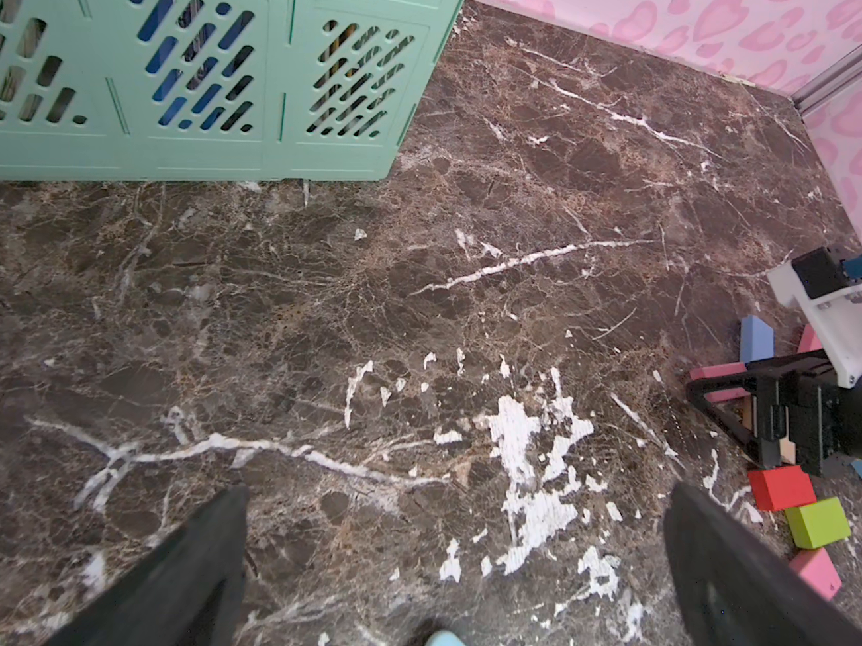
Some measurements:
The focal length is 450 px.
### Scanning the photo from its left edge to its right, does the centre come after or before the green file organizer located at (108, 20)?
after

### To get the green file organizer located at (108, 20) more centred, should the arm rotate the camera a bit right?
no

